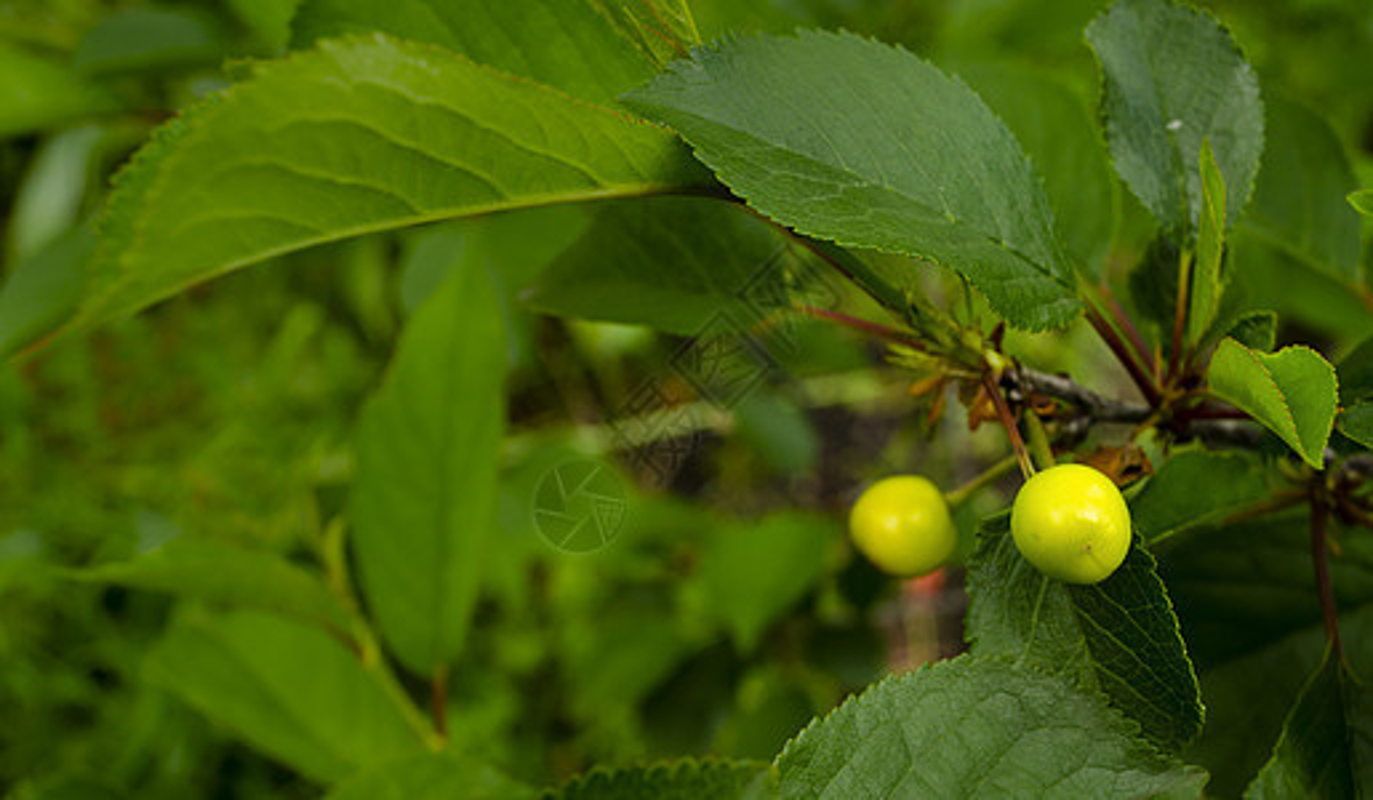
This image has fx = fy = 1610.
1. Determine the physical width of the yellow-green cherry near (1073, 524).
It measures about 14 mm.
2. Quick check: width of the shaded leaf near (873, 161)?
25 mm
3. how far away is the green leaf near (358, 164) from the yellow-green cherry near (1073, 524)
Best guess: 95 mm.
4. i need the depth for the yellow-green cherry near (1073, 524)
It's about 194 mm away.
